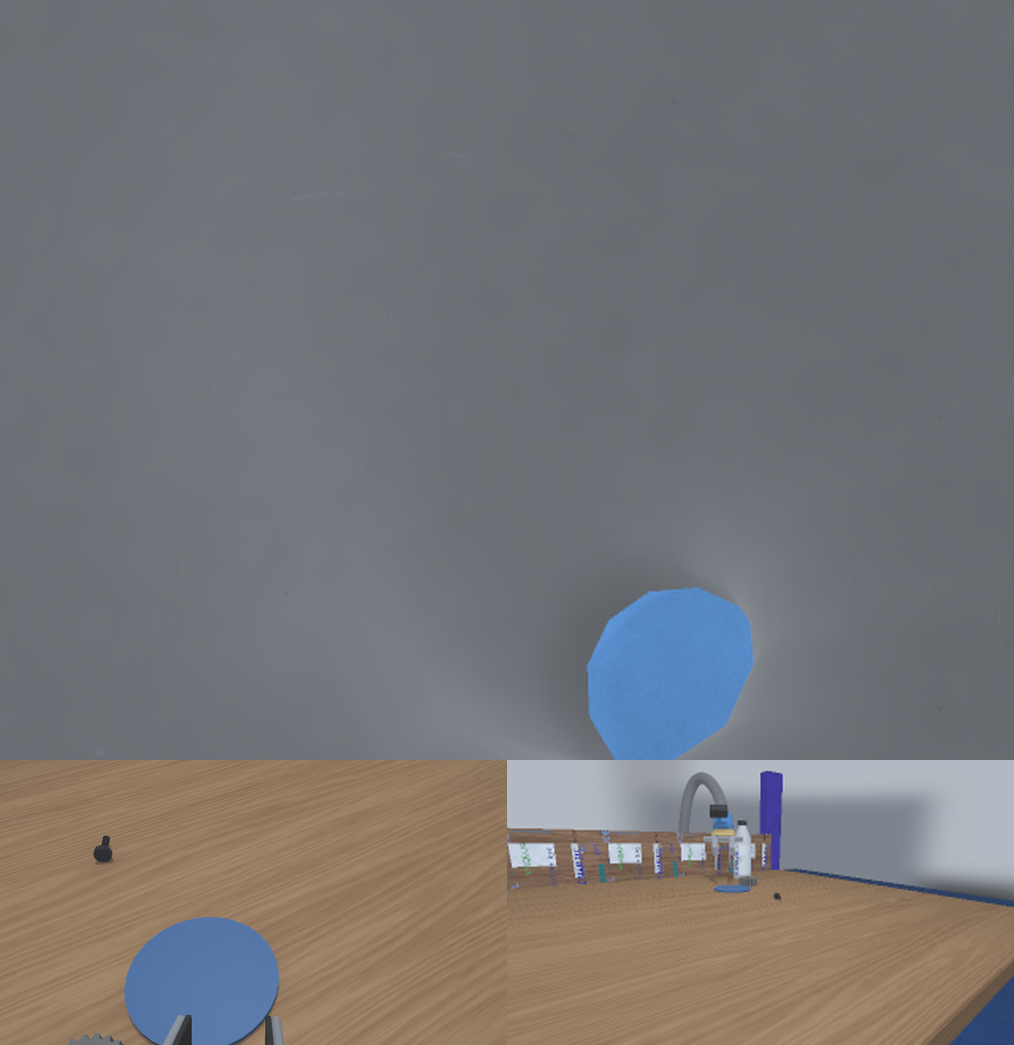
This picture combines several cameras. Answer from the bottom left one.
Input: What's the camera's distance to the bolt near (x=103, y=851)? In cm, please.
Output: 29.0 centimeters
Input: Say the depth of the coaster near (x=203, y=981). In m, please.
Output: 0.211 meters
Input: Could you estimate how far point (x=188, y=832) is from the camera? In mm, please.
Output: 325 millimeters
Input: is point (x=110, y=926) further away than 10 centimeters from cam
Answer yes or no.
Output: Yes
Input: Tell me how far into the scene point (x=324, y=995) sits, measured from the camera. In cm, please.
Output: 20.8 centimeters
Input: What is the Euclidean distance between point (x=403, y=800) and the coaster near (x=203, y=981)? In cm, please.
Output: 28.1 centimeters
